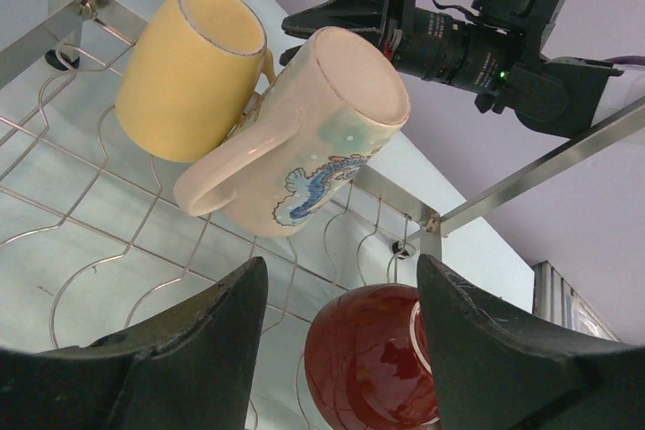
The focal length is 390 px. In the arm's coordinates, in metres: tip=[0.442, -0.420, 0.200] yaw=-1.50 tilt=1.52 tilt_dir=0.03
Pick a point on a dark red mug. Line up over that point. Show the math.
Dark red mug: at (366, 357)
Where the gripper would land: (194, 366)
Error right in the image: about 0.083 m
Error up in the image: about -0.003 m
Image right, in the arm's axes = (cos(yaw), sin(yaw)) = (cos(-1.50), sin(-1.50)) = (0.071, -0.997)
Image up, in the arm's axes = (-sin(yaw), cos(yaw)) = (0.997, 0.071)
Move = error right * image right + error up * image up = 0.083 * (0.071, -0.997) + (-0.003) * (0.997, 0.071) = (0.003, -0.083) m
Target = tip + move = (0.442, -0.420) + (0.003, -0.083) = (0.445, -0.503) m
Length of the move = sqrt(0.003^2 + (-0.083)^2) = 0.083 m
Lined up to begin with (within 0.02 m)? 0.083 >= 0.02, so no
